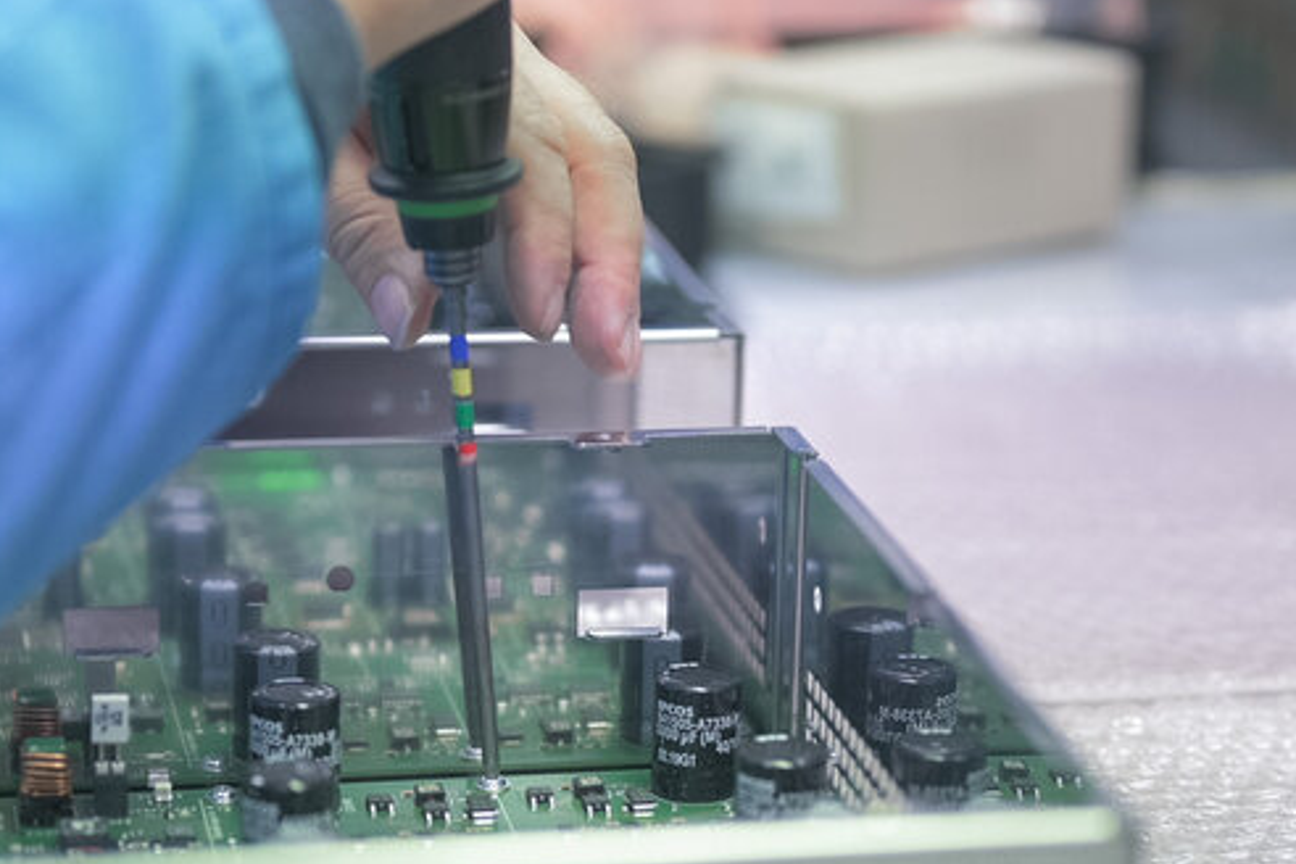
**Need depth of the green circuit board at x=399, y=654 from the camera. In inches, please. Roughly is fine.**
44 inches

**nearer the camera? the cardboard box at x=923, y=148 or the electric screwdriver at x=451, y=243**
The electric screwdriver

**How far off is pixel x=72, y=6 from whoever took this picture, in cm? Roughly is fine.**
90 centimetres

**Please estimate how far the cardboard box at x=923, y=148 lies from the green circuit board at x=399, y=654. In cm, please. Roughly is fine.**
72 centimetres

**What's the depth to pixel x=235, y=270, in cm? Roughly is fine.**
92 centimetres

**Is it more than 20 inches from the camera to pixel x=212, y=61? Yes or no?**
Yes

